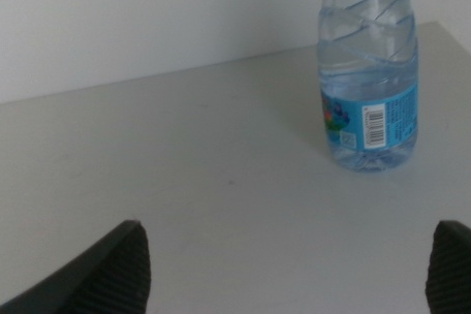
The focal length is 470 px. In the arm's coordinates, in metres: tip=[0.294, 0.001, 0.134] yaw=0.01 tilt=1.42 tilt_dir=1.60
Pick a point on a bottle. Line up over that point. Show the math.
Bottle: pixel (367, 38)
Where the gripper would land: below the image
Offset right in the image ≈ 0.053 m
Offset up in the image ≈ 0.185 m
Image right, in the arm's axes = (cos(yaw), sin(yaw)) = (cos(0.01), sin(0.01)) = (1.000, 0.010)
Image up, in the arm's axes = (-sin(yaw), cos(yaw)) = (-0.010, 1.000)
Move = offset right · image right + offset up · image up = 0.053 · (1.000, 0.010) + 0.185 · (-0.010, 1.000) = (0.051, 0.186) m
New position = tip + move = (0.294, 0.001) + (0.051, 0.186) = (0.345, 0.187) m
Distance to move = √(0.051² + 0.186²) = 0.193 m
Lined up to begin with (within 0.02 m)? 0.193 ≥ 0.02, so no
